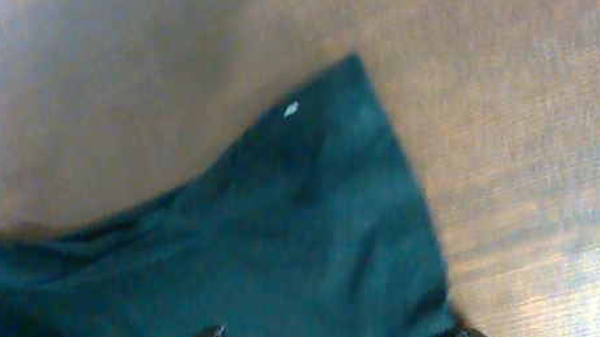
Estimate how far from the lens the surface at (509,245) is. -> Close to 0.189 meters.
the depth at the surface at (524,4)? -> 0.193 meters, roughly.
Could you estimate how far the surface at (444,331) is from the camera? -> Estimated at 0.199 meters.
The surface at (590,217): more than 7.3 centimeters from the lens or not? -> Yes
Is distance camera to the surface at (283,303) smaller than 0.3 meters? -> Yes
